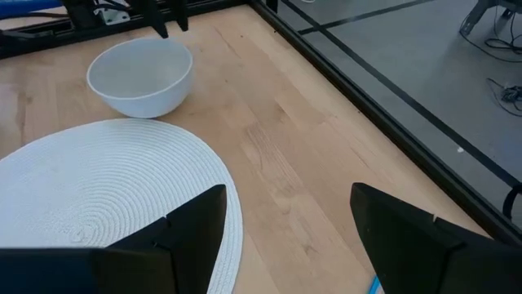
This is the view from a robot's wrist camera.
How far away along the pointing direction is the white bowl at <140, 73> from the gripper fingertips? Something like 36.2 cm.
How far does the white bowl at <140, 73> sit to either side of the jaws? My estimate is 21.5 cm to the left.
